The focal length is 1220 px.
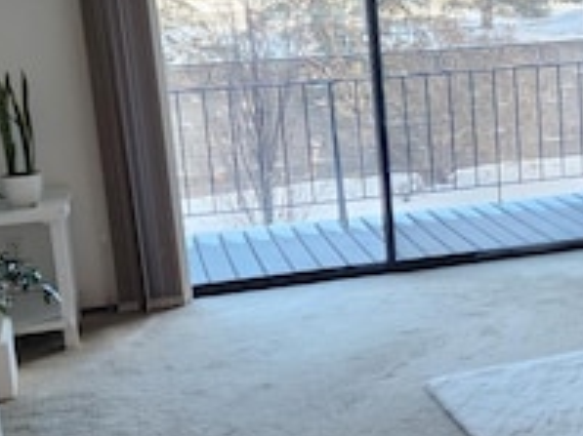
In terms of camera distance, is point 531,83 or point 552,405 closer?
point 552,405

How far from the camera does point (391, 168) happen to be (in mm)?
5711

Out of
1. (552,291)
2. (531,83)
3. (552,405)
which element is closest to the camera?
(552,405)

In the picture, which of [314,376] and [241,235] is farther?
[241,235]

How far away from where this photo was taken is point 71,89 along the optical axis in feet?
17.3

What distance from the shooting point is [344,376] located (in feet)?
14.1

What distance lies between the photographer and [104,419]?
410cm

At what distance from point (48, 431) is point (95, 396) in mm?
316

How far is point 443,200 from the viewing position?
6.38 metres

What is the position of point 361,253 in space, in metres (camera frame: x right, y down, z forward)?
(0.34, 0.17, 5.95)

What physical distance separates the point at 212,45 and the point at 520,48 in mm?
1454

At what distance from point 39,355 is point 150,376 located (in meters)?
0.58

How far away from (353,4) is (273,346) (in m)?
1.73

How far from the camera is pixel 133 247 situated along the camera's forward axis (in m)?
5.34

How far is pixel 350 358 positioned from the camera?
176 inches

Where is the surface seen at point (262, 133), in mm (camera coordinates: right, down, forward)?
(-130, -409, 6044)

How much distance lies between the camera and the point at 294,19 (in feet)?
18.4

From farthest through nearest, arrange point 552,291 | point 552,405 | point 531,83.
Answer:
point 531,83
point 552,291
point 552,405

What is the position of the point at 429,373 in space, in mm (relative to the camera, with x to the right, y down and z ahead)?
(474, 539, 4223)

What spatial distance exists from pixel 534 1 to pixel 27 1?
2226 mm

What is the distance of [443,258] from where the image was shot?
5.71 meters

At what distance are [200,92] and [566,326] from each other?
218 cm
